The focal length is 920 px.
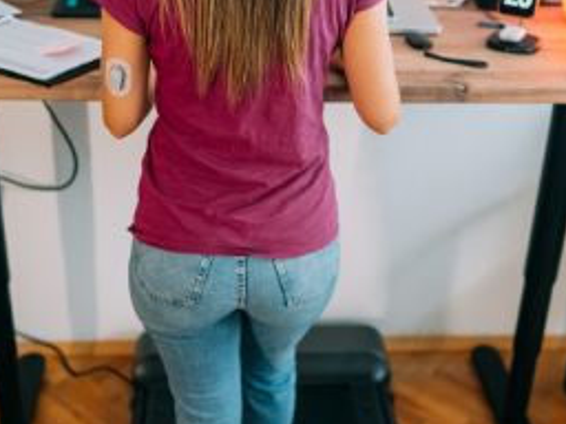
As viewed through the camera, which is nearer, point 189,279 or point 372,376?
point 189,279

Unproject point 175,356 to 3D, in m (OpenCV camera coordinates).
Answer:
(-0.17, 0.23, 1.46)

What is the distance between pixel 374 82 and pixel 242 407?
661 millimetres

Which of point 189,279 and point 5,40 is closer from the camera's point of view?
point 189,279

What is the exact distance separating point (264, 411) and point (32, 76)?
29.4 inches

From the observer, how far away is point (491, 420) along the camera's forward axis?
238 centimetres

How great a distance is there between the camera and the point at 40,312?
2.50 meters

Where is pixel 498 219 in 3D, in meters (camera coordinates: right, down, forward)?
(0.58, 0.02, 2.45)

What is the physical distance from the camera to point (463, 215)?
243 centimetres

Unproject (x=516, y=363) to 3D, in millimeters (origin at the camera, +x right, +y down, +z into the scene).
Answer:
(563, 364, 2228)

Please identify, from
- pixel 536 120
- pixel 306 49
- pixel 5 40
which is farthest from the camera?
pixel 536 120

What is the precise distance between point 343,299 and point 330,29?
1398mm

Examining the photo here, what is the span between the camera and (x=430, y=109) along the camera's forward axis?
2266 mm

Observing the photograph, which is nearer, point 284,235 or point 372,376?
point 284,235

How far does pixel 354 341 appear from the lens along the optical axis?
2.43m

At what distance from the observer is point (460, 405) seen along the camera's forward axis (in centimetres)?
243

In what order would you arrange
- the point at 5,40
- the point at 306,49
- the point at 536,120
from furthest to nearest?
1. the point at 536,120
2. the point at 5,40
3. the point at 306,49

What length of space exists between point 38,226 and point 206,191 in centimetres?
116

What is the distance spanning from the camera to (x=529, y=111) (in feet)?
7.51

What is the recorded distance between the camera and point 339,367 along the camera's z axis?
2356mm

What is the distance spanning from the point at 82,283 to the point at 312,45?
1.42m

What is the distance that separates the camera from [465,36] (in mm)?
1840

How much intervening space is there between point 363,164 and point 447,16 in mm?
501
